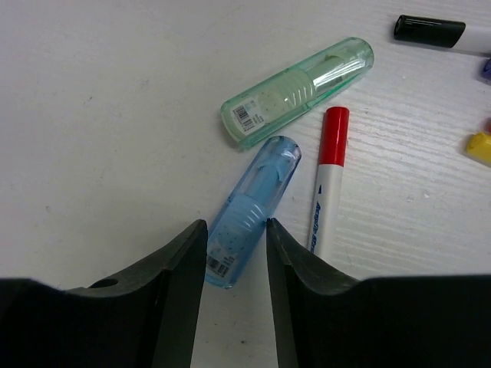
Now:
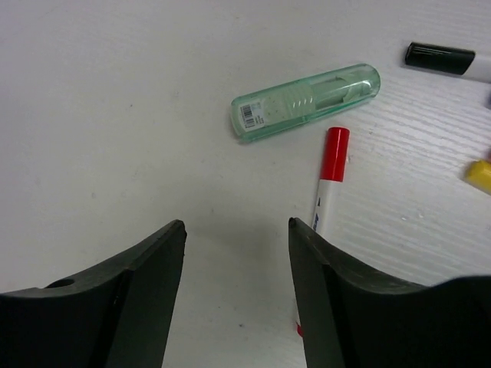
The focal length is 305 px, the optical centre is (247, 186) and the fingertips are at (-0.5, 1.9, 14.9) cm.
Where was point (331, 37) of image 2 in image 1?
[317, 14]
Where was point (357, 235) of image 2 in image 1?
[363, 223]
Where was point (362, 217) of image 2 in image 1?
[366, 202]
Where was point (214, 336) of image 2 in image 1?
[212, 360]
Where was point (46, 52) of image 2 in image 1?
out of view
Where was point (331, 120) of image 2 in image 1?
[326, 102]
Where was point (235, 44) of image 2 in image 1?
[214, 26]
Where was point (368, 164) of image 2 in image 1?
[367, 145]
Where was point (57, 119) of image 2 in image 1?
out of view
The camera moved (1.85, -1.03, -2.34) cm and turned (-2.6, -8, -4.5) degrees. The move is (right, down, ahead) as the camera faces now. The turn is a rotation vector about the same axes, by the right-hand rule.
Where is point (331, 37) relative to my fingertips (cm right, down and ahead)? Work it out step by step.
In image 1: (317, 14)
Lens distortion: small
Without the rotation = (317, 14) rotated by (2.6, 8, 4.5) degrees = (381, -5)
Shift in x = 381 − 331 = 50 px
Pixels from centre = 381 − 247 = 134 px
Depth = (focal length × move right − pixels from centre × move ahead) ÷ shift = (305 × 1.85 − 134 × (-2.34)) ÷ 50 = (564.25 − (-313.56)) ÷ 50 = 877.81 ÷ 50 = 17.6 cm
Right of the camera = (x − centre x) × depth ÷ focal length = (331 − 247) × 17.6 ÷ 305 = 4.8 cm
Down from the camera = (y − centre y) × depth ÷ focal length = (37 − 186) × 17.6 ÷ 305 = -8.6 cm
From the fingertips = (right, down, depth) − fingertips = (4.8, -8.6, 17.6) − (-0.5, 1.9, 14.9) = (5.3, -10.5, 2.7) cm
Would closing now pinch that exact spot? no
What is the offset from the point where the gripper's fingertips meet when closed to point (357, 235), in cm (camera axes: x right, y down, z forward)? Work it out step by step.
In image 1: (363, 223)
Lens distortion: small
Without the rotation = (363, 223) rotated by (2.6, 8, 4.5) degrees = (411, 222)
Shift in x = 411 − 357 = 54 px
Pixels from centre = 411 − 247 = 164 px
Depth = (focal length × move right − pixels from centre × move ahead) ÷ shift = (305 × 1.85 − 164 × (-2.34)) ÷ 54 = (564.25 − (-383.76)) ÷ 54 = 948.01 ÷ 54 = 17.6 cm
Right of the camera ≈ 6.5 cm
Down from the camera ≈ 2.9 cm
From the fingertips = (right, down, depth) − fingertips = (6.5, 2.9, 17.6) − (-0.5, 1.9, 14.9) = (7.0, 1.0, 2.7) cm
Would closing now pinch that exact spot? no
